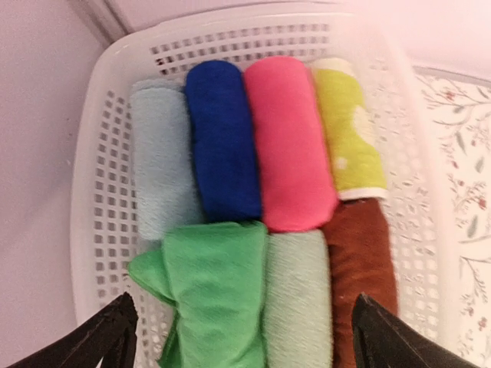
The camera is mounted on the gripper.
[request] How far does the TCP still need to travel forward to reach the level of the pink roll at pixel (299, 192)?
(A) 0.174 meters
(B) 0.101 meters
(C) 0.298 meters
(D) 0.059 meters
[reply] (B) 0.101 meters
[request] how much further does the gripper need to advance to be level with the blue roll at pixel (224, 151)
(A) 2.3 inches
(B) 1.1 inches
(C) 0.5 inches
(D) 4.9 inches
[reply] (D) 4.9 inches
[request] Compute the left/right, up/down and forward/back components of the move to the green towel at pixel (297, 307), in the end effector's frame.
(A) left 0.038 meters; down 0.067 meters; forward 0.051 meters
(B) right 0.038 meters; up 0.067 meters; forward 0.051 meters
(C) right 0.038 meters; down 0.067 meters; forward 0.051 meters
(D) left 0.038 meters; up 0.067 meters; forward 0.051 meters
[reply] (C) right 0.038 meters; down 0.067 meters; forward 0.051 meters
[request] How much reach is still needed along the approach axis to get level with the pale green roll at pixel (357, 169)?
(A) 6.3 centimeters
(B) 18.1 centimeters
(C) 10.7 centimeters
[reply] (C) 10.7 centimeters
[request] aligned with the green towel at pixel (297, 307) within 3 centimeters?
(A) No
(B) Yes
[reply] (A) No
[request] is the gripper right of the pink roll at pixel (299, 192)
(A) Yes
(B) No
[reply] (B) No
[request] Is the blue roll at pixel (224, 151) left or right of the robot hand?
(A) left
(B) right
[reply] (A) left
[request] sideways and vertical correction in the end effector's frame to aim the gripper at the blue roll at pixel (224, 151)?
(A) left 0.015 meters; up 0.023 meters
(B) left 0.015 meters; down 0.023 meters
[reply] (A) left 0.015 meters; up 0.023 meters
